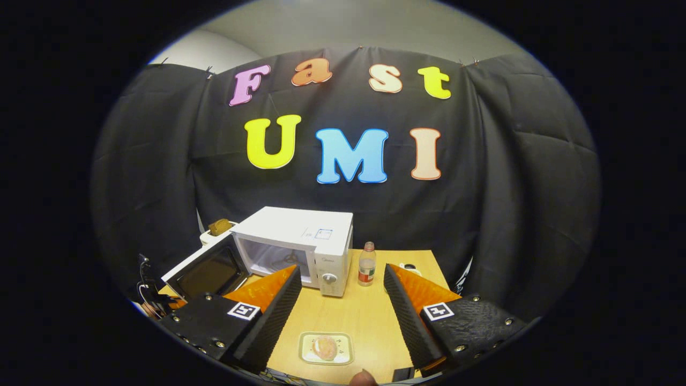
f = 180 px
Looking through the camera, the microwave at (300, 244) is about 0.452 m away.
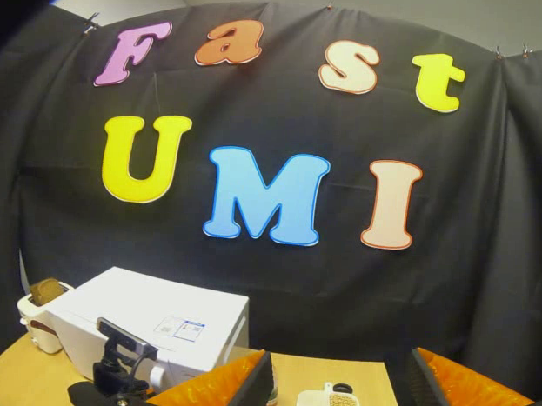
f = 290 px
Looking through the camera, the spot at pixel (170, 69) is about 0.809 m away.
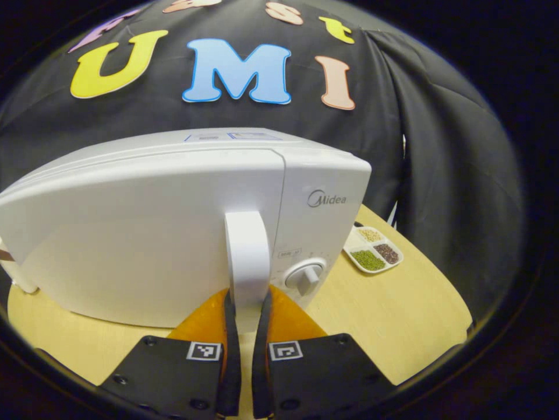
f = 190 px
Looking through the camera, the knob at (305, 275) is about 0.171 m away.
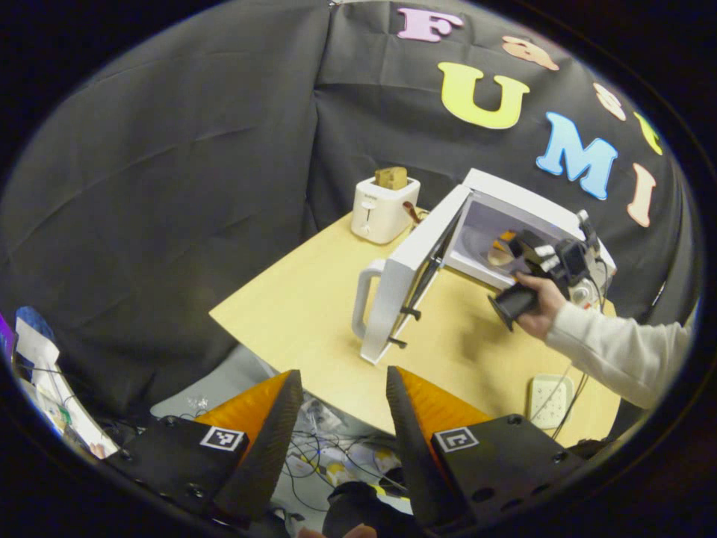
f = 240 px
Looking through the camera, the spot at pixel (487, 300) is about 0.538 m away.
